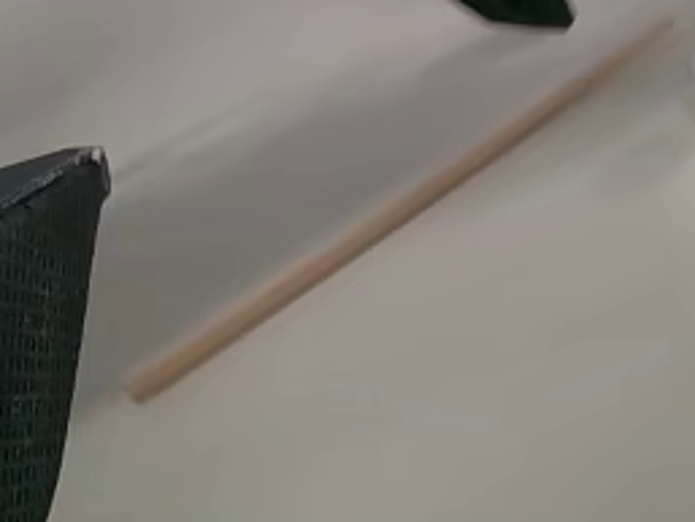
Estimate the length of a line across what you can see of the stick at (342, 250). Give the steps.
Actual span ≈ 22.7 cm
Edges: (129, 394), (667, 32)
Span in the image = √((667 - 129)² + (394 - 32)²) = 648 px
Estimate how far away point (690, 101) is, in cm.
35.8
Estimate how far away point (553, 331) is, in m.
0.300
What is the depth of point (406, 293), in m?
0.324
